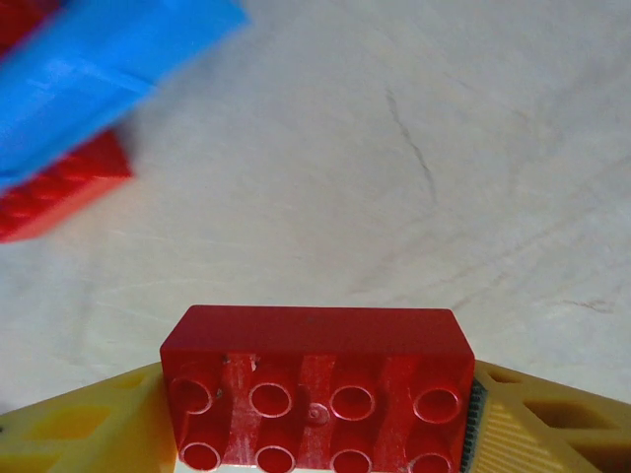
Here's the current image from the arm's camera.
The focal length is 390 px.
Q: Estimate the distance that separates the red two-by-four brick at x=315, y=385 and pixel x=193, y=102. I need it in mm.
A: 124 millimetres
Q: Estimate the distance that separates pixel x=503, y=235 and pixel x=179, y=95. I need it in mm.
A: 138 millimetres
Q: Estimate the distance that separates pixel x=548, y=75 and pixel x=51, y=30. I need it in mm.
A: 152 millimetres
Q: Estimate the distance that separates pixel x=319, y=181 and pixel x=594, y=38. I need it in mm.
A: 103 millimetres
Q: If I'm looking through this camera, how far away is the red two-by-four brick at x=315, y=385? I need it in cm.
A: 8 centimetres
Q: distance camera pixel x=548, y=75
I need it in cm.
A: 13 centimetres
